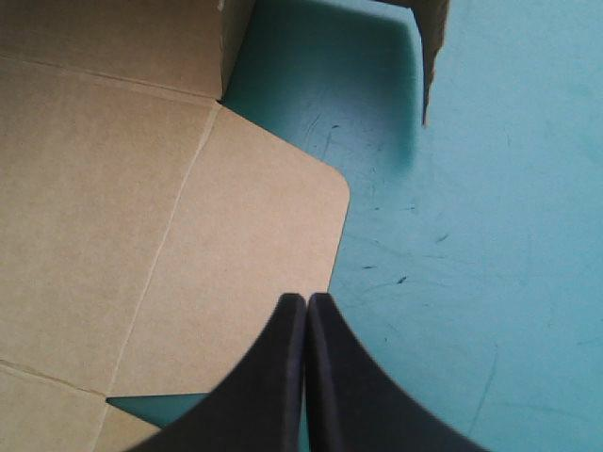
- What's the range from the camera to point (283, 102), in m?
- 0.292 m from the camera.
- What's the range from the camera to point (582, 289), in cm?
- 24.4 cm, roughly.
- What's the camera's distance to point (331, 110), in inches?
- 11.3 in.
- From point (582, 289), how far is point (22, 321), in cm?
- ~29.9 cm
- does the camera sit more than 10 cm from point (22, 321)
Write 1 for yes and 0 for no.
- 1
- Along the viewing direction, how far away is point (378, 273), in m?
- The camera is 0.252 m from point (378, 273).
